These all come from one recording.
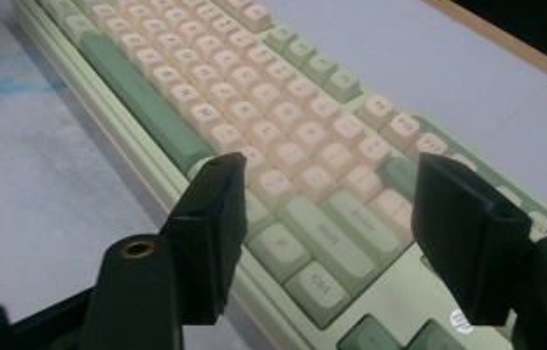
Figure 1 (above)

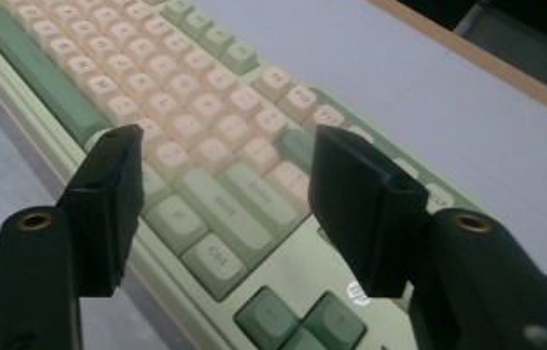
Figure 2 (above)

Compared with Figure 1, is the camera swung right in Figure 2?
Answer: yes
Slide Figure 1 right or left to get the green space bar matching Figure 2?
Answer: left
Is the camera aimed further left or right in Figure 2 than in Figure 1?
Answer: right
